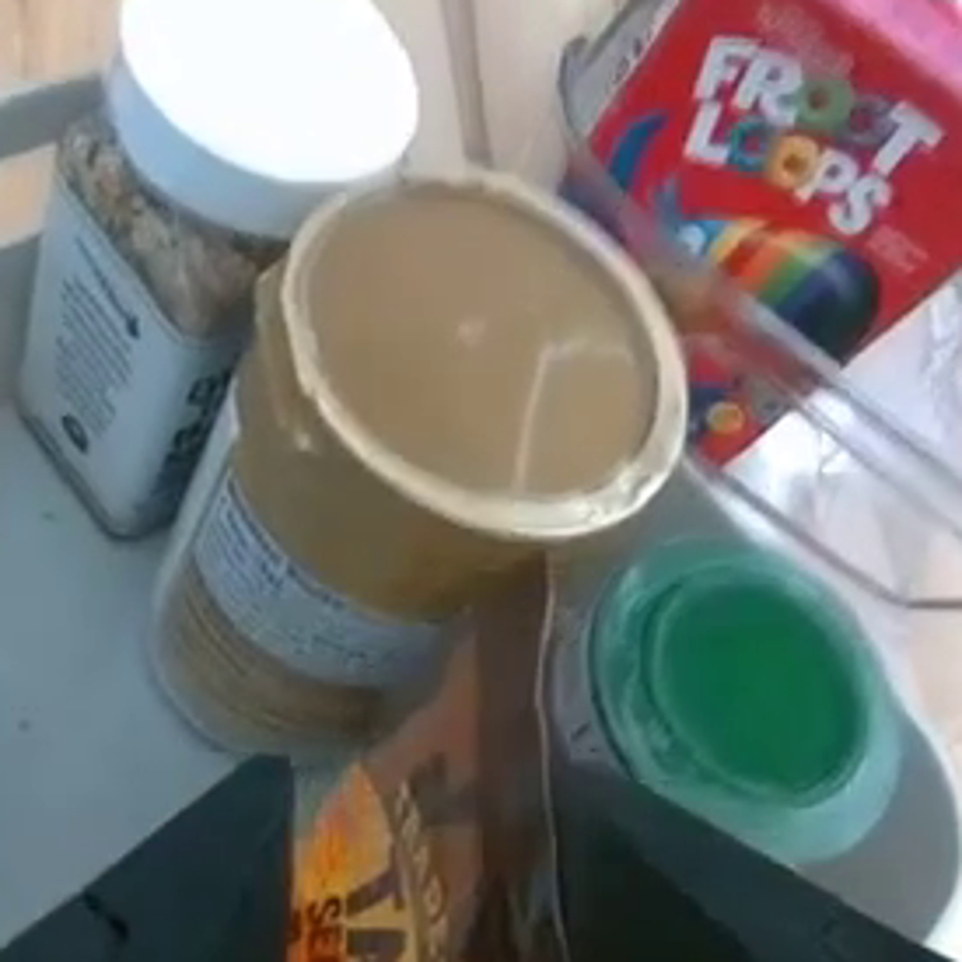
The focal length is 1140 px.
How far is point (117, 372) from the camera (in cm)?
19.7
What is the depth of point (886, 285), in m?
0.225
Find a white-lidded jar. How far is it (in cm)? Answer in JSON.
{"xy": [257, 113], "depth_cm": 15.6}
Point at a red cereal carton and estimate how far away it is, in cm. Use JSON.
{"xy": [823, 138], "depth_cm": 21.0}
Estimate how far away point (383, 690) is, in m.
0.192
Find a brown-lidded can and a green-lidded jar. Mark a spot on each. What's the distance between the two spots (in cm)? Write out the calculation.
Brown-lidded can: pixel (453, 435), depth ≈ 14.3 cm
Green-lidded jar: pixel (722, 697), depth ≈ 14.2 cm
Offset in the image plane ≈ 4.7 cm
Depth offset = 14.3 − 14.2 = 0.1 cm
Distance = √(offset in the image plane² + depth offset²) = √(4.7² + 0.1²) = 4.7 cm
